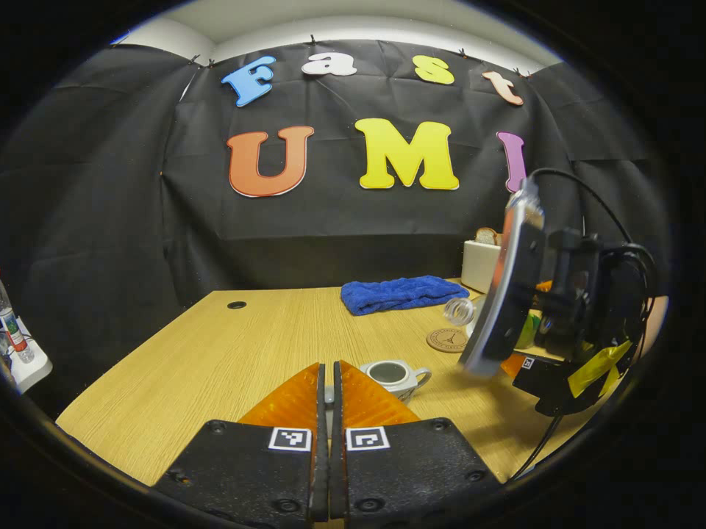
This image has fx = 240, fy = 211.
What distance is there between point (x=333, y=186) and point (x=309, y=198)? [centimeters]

My estimate is 8.4 centimeters.

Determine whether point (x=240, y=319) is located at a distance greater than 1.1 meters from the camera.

No.

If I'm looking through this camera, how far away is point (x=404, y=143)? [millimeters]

About 667 millimeters.

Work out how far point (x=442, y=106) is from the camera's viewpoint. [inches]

The depth is 25.6 inches.

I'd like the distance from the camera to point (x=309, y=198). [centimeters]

Its depth is about 67.6 centimeters.

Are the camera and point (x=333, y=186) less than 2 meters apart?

Yes.

